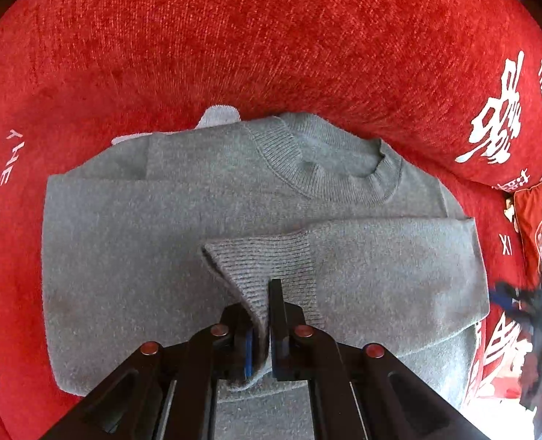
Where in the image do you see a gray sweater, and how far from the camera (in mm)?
(196,227), 136 mm

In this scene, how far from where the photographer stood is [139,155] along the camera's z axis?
0.144 meters

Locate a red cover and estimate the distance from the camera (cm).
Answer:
(226, 43), 10.4 cm

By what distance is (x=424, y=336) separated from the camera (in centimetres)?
15.6

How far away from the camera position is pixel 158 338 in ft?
0.360

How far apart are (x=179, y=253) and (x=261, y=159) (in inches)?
3.57

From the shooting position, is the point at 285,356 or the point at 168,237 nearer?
the point at 285,356

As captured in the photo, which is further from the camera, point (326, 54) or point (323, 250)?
point (323, 250)

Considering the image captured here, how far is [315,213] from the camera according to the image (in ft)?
0.548

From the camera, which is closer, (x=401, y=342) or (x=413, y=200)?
(x=401, y=342)

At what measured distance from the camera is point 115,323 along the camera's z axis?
10.3 cm

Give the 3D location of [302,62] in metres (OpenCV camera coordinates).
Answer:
(0.022, -0.104, 0.122)

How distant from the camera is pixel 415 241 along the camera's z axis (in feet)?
0.609

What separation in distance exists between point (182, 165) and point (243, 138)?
5.1cm

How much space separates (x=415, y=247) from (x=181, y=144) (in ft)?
0.733

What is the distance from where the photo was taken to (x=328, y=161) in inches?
7.74

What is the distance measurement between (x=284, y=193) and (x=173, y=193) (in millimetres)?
79

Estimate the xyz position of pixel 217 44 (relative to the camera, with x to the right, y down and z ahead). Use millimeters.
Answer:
(-31, -106, 103)

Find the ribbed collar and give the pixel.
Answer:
[337, 167]

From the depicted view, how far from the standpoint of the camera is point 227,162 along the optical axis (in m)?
0.157
